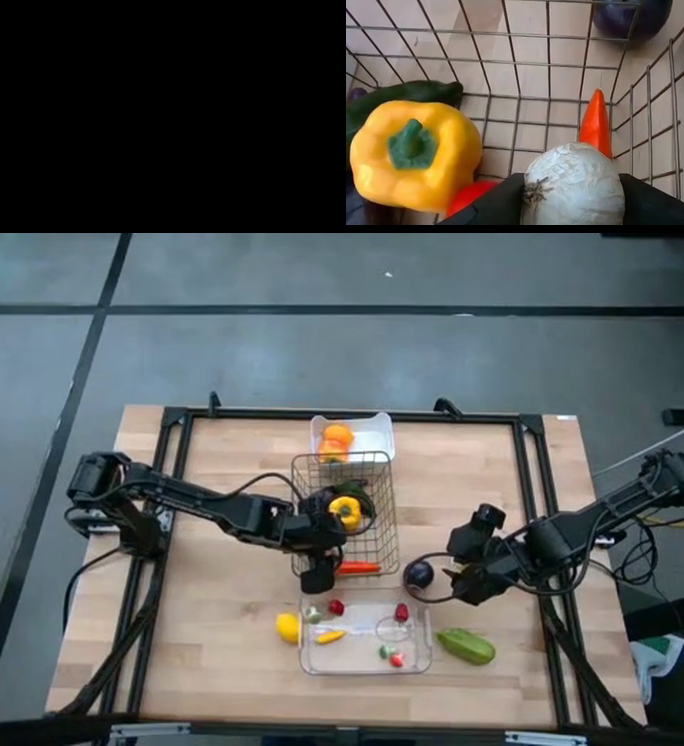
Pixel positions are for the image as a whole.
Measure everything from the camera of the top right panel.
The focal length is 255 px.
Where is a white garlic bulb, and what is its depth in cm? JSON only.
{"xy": [571, 203], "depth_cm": 8.6}
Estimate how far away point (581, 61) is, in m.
0.257
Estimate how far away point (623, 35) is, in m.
0.228
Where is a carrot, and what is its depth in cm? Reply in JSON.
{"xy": [594, 127], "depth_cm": 19.3}
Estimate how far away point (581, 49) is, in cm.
26.1
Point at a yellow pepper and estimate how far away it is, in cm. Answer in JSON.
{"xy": [414, 155], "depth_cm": 15.4}
